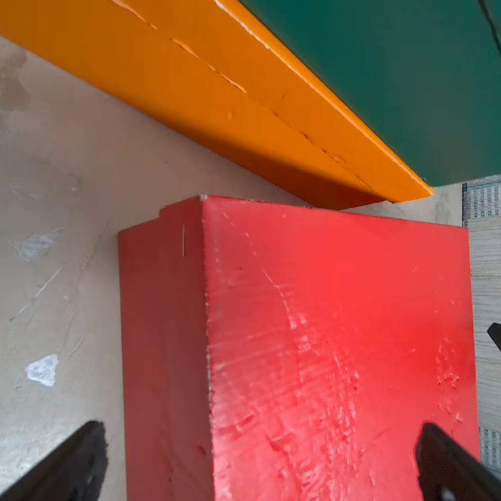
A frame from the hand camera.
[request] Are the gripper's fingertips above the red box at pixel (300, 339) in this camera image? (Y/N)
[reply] N.
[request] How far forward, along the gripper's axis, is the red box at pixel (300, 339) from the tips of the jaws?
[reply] Approx. 2.7 in.
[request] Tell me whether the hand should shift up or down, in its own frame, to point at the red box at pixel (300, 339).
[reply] Down.
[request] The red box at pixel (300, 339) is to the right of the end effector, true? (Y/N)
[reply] Y.
